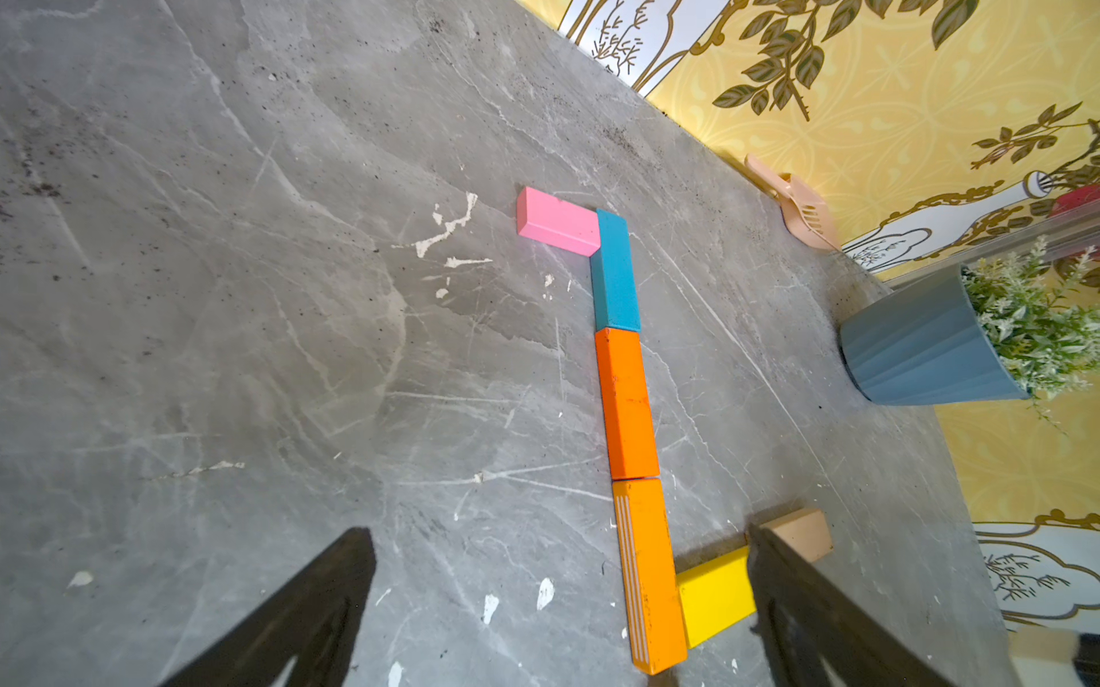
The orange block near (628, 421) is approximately 0.030 meters in width.
